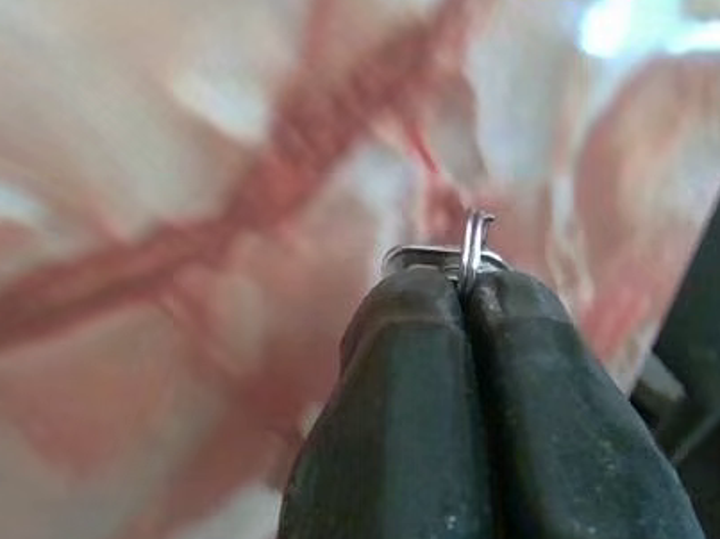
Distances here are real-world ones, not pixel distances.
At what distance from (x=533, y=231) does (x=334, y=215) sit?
0.07 metres

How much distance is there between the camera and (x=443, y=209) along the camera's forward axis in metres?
0.15

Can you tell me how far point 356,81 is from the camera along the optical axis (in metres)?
0.12

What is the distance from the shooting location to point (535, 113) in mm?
158

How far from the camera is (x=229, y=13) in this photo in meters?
0.10

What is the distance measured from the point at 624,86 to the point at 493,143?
4.6 centimetres

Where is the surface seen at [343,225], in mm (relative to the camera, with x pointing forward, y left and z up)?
(134, 3, 8)

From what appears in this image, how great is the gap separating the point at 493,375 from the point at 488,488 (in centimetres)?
1.2

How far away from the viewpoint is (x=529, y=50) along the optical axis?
0.478 feet

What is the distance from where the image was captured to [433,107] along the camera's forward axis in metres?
0.14

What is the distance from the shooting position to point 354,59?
0.393 ft

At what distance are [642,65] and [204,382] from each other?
13.0 centimetres

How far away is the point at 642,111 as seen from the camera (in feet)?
0.61

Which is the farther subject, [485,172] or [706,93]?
[706,93]

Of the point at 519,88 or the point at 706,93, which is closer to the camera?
the point at 519,88

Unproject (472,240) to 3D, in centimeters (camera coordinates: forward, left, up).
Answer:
(11.4, -1.8, 0.5)

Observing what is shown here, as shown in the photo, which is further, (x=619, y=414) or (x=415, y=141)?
(x=415, y=141)

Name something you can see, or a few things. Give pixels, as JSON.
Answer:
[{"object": "thin metal key ring", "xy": [476, 241]}]
